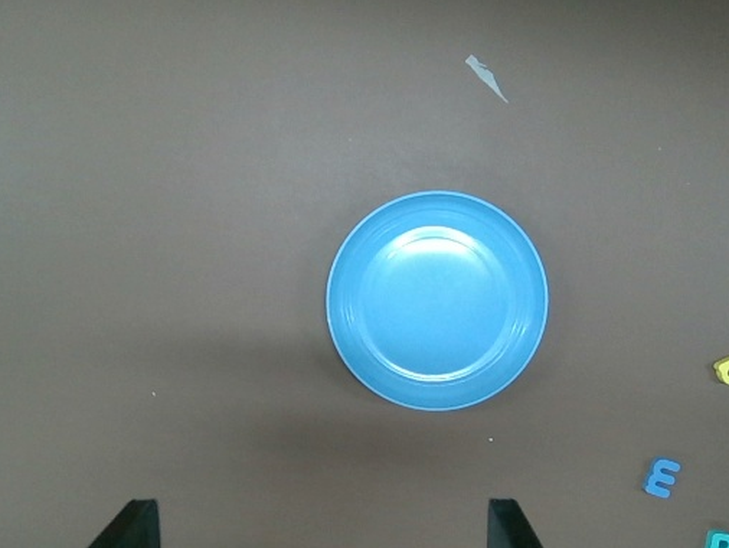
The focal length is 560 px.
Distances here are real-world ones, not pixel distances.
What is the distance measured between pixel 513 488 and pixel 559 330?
0.159 m

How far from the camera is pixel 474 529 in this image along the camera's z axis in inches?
21.02

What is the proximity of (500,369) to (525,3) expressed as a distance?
0.332 meters

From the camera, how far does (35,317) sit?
526 millimetres

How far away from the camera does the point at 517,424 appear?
0.529m

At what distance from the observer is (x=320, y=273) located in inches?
20.61

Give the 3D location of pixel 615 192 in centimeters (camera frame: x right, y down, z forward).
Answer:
(23.3, -7.5, 52.0)

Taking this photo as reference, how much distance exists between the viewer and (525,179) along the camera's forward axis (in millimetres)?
520

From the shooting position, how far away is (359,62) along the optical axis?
0.515 metres

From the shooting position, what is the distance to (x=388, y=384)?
0.511 meters

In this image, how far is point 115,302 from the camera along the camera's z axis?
0.525 metres

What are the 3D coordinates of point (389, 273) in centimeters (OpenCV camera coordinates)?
(2.3, 0.0, 51.5)

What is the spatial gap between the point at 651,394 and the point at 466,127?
0.308m

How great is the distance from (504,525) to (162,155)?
477mm

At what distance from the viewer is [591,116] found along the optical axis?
1.696 feet

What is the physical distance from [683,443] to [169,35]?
61.7 centimetres

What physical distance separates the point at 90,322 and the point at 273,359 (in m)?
0.178

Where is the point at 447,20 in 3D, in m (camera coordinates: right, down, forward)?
(0.075, -0.228, 0.514)
